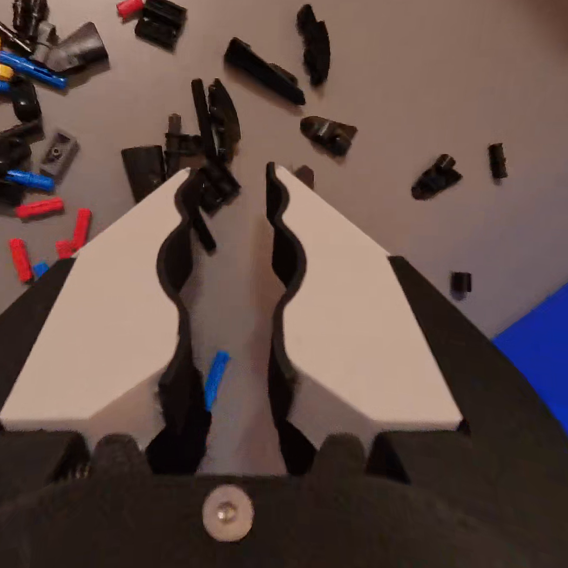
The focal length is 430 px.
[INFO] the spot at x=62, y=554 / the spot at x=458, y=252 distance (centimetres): 19.1
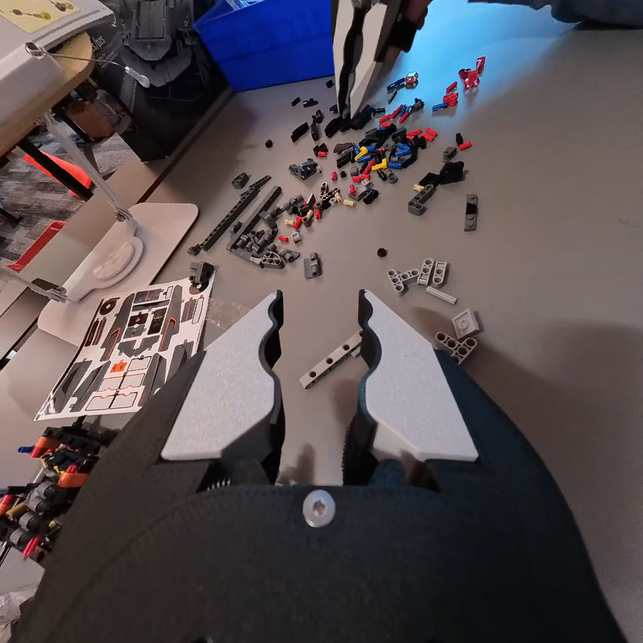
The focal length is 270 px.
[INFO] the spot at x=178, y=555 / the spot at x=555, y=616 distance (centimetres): 5.6
